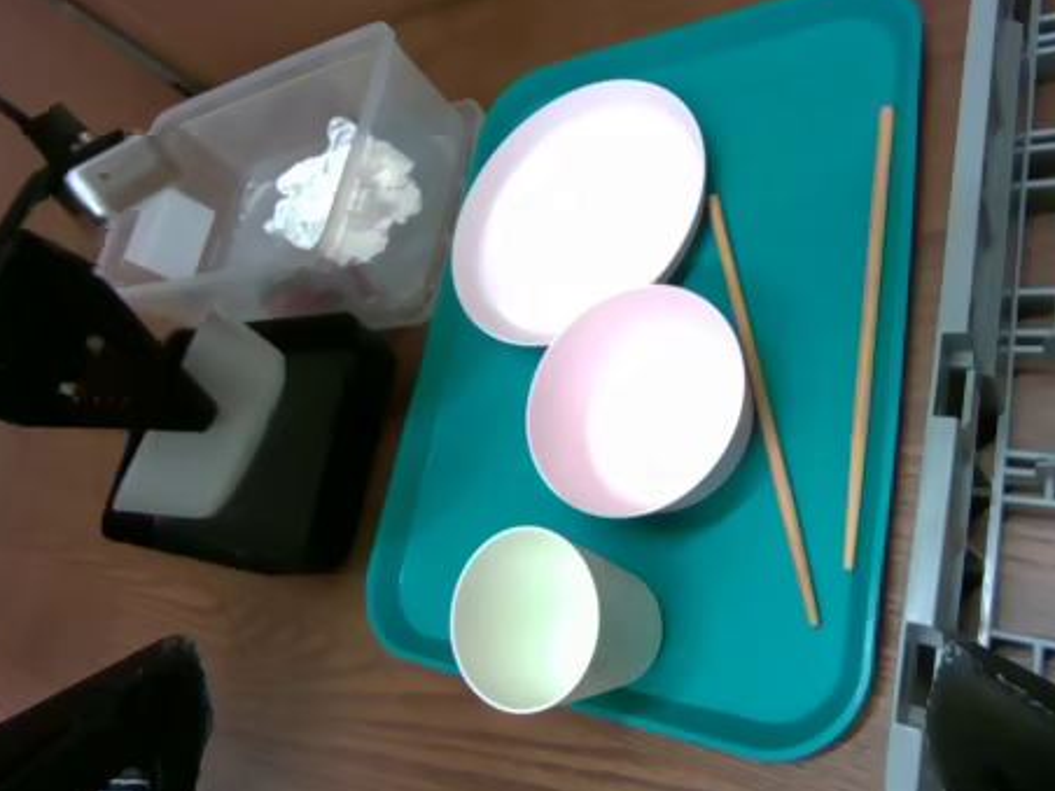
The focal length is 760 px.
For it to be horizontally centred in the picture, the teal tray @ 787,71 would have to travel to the left.
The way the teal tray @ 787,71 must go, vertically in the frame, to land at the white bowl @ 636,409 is down.
